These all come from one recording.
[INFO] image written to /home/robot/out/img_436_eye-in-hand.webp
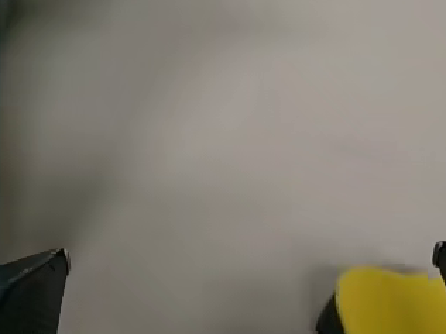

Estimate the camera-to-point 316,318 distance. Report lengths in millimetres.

148

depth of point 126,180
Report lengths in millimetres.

154

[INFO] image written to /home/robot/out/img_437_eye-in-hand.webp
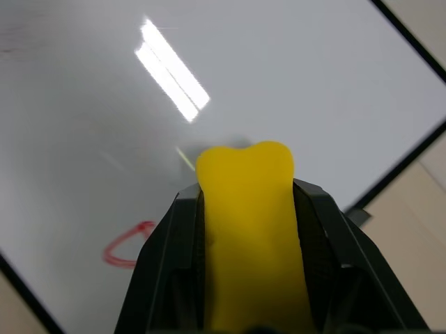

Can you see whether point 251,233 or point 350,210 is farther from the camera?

point 350,210

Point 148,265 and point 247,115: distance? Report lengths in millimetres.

80

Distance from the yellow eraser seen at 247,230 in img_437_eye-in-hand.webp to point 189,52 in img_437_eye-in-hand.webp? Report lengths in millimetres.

82

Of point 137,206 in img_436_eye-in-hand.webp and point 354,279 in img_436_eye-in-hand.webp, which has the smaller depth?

point 354,279 in img_436_eye-in-hand.webp

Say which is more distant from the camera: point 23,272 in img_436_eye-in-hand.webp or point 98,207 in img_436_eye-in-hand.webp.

point 98,207 in img_436_eye-in-hand.webp

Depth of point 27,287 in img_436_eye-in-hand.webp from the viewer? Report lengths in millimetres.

79

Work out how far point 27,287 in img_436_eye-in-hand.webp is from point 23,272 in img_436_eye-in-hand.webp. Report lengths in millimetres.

3

